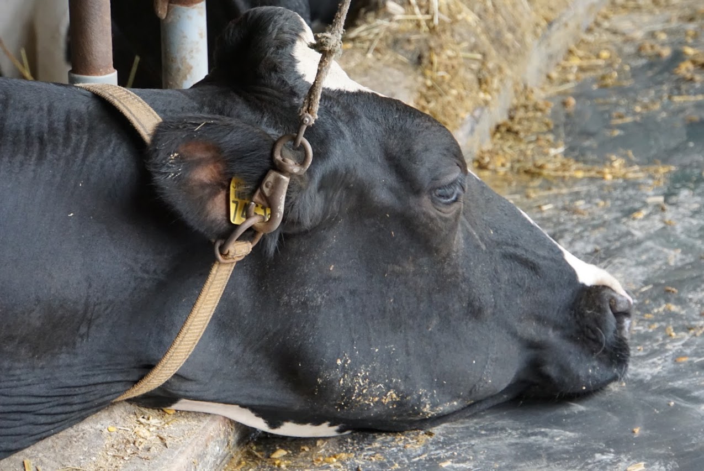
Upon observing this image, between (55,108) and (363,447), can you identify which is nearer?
(55,108)

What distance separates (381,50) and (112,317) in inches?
258

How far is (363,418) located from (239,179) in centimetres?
132

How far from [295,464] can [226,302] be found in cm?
88

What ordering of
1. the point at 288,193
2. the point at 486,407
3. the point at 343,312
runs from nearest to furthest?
the point at 288,193
the point at 343,312
the point at 486,407

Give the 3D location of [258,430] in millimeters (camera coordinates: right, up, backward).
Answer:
(-270, -561, -5484)

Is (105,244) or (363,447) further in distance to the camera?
(363,447)

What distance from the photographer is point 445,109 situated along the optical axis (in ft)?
32.5

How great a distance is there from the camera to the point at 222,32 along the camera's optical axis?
491cm

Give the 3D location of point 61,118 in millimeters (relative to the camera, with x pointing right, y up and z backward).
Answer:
(-646, 261, -4230)

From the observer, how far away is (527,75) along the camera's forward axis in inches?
480

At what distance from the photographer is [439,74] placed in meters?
10.4

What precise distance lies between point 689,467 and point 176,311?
4.97ft

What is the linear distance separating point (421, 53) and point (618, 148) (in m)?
1.32

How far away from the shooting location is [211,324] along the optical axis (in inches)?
176

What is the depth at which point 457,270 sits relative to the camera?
4.95 m

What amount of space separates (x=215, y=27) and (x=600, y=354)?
3165 mm

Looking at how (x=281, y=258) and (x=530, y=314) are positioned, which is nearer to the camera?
(x=281, y=258)

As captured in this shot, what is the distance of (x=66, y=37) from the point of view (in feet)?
24.9

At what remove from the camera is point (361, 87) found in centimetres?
472

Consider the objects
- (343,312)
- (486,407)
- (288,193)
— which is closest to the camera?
(288,193)

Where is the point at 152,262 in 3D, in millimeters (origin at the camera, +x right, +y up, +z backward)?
(-446, -61, -4254)

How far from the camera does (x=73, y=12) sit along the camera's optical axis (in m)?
5.84
